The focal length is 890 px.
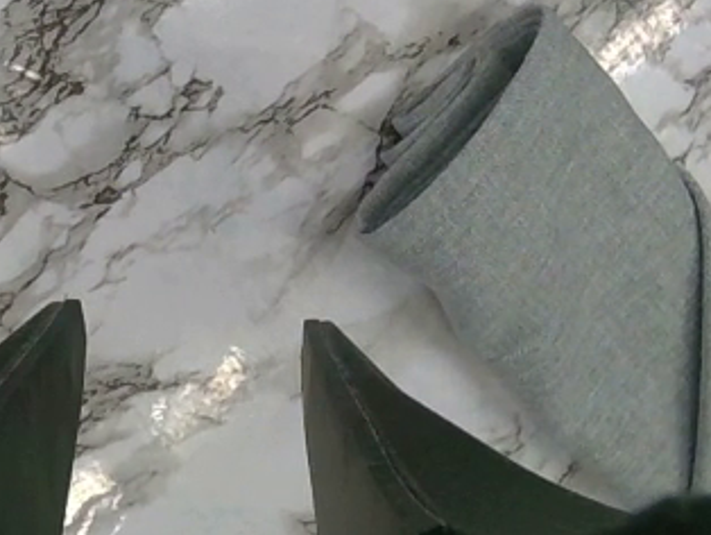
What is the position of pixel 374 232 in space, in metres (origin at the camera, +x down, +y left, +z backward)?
(-0.010, -0.005, -0.259)

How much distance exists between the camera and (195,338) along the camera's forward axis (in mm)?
276

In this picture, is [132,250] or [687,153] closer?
[132,250]

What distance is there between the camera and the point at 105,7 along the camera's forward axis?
9.88 inches

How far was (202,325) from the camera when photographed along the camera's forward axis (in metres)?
0.28

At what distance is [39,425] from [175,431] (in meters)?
0.17

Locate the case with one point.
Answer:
(580, 284)

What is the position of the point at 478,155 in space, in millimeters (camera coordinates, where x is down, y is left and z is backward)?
(-31, -33, -253)

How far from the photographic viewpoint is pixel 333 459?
0.11 metres

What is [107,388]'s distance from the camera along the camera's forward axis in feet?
0.89

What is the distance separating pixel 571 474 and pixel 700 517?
0.31 meters

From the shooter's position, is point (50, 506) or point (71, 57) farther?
point (71, 57)

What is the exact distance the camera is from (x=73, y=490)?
0.27 m

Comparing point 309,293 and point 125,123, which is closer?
point 125,123

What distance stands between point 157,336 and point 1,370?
0.537ft

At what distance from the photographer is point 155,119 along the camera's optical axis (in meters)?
0.26

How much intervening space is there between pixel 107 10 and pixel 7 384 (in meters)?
0.18

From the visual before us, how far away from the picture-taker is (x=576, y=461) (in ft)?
1.01
